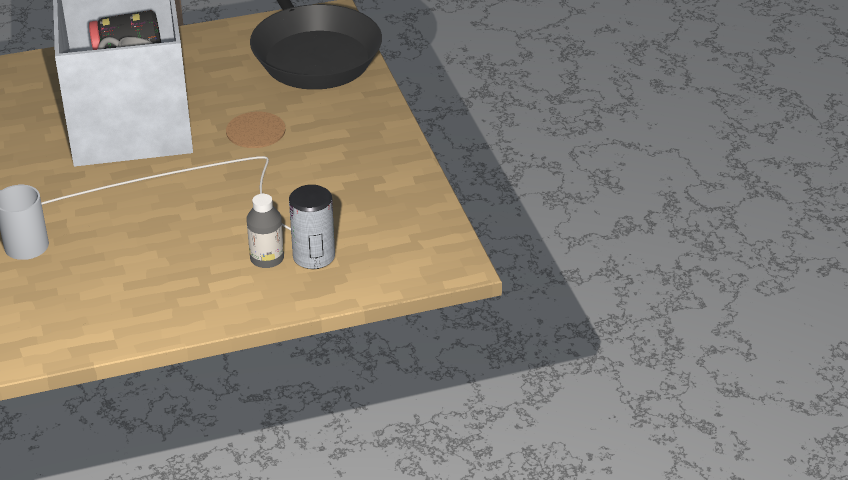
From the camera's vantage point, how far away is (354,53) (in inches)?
120.09

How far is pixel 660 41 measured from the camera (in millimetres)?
4804

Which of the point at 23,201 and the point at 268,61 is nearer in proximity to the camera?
the point at 23,201

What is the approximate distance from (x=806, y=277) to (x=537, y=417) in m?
0.817

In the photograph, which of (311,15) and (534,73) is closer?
(311,15)

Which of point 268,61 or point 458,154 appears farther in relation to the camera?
point 458,154

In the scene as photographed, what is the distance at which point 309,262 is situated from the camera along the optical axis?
8.445 ft

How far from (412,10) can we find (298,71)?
197.9cm

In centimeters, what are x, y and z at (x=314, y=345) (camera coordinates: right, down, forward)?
(-25.2, 24.2, 382.1)

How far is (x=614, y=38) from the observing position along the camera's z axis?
4817mm

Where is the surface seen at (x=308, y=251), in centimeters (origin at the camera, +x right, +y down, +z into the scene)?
(-17.8, 1.8, 256.0)

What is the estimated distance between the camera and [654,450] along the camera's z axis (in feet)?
11.695

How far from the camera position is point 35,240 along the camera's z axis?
2595mm

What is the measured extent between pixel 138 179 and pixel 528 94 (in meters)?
2.013

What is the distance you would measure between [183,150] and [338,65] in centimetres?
36.4

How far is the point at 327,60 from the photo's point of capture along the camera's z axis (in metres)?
3.033

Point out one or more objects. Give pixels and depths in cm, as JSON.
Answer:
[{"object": "bottle", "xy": [265, 233], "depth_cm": 254.6}, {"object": "pan", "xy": [315, 45], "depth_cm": 307.2}]

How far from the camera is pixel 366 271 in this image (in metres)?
2.583
